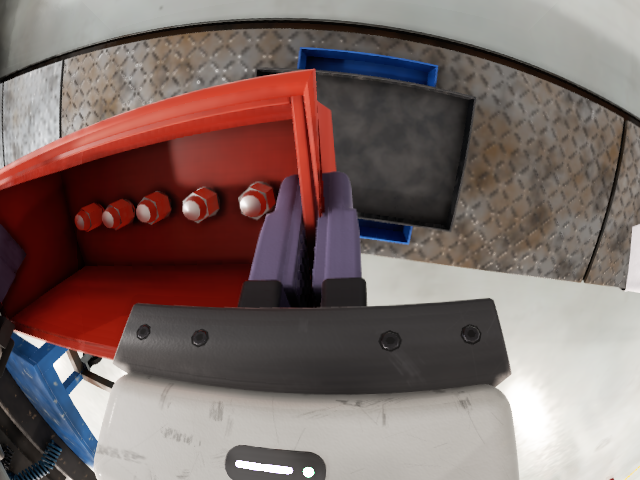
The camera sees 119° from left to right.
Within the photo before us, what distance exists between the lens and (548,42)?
1.961ft

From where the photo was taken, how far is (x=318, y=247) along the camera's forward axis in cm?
9.1

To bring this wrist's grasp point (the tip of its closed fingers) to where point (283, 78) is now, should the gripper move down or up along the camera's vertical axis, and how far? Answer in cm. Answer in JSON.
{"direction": "up", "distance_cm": 3.4}

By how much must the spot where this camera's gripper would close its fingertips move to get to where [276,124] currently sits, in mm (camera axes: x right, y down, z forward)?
(-29, -64, 64)

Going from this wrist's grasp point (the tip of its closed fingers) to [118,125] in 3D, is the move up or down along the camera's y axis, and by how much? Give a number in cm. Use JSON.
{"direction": "up", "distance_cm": 2.9}

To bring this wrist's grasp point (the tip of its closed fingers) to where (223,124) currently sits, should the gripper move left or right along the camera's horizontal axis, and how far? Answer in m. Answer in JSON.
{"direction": "left", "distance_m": 0.049}

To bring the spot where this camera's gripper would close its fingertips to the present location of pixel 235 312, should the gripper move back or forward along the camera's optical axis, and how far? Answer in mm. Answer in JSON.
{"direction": "back", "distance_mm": 60}

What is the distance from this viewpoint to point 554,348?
3.133ft

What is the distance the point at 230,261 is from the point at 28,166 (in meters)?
0.162

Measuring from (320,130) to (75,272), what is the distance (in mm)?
287

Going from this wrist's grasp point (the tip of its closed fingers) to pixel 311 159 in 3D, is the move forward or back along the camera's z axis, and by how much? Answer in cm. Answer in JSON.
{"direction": "back", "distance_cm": 3.4}

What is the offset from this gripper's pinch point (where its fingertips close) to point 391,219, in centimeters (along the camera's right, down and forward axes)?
(13.5, -2.6, 44.4)

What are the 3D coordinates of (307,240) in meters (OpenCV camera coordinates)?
(-0.004, 0.000, 0.102)

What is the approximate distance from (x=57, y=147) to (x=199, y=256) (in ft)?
0.499

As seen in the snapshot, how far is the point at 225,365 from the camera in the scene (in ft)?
0.201

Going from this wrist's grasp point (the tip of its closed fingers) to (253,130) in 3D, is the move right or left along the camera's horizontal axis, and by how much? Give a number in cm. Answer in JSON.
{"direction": "left", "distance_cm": 4.6}

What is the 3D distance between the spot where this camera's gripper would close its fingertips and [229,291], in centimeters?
9.8

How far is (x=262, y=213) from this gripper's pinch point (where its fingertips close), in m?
0.074

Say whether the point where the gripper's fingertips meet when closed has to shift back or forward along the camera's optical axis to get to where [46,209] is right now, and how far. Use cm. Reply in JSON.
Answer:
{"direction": "forward", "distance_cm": 7.8}

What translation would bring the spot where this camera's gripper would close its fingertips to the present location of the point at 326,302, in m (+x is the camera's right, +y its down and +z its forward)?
(0.001, 0.029, -0.055)
